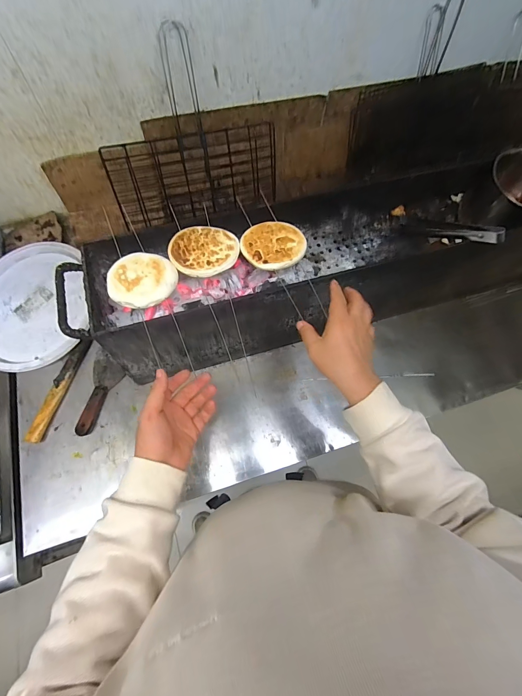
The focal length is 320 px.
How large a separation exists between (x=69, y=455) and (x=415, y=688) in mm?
682

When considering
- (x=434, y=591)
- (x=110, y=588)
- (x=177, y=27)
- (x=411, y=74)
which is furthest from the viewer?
(x=411, y=74)

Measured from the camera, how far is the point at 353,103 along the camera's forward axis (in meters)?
0.843

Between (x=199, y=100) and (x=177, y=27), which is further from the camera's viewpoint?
(x=199, y=100)

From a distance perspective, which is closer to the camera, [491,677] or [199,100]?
[491,677]

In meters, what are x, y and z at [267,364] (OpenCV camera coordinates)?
(0.016, 0.039, 0.767)

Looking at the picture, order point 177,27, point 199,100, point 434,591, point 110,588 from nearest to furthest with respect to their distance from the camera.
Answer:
1. point 434,591
2. point 110,588
3. point 177,27
4. point 199,100

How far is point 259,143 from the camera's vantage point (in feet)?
2.840

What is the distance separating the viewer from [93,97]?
671 mm

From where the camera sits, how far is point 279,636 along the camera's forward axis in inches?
8.35

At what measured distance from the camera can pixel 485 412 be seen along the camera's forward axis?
1573 mm

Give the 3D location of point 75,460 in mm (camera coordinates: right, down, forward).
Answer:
(-378, 228, 659)

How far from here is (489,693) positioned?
171mm

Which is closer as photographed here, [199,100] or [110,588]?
[110,588]

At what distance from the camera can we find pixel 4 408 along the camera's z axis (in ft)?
2.311

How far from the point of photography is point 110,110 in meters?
0.700

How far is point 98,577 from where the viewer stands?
0.337 metres

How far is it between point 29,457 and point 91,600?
0.456 m

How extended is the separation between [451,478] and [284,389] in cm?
41.2

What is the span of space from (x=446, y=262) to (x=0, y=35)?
0.929 metres

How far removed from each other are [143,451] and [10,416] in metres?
0.492

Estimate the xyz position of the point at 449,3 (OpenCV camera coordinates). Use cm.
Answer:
(42.0, -76.7, 72.2)

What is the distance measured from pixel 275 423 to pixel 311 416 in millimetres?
81
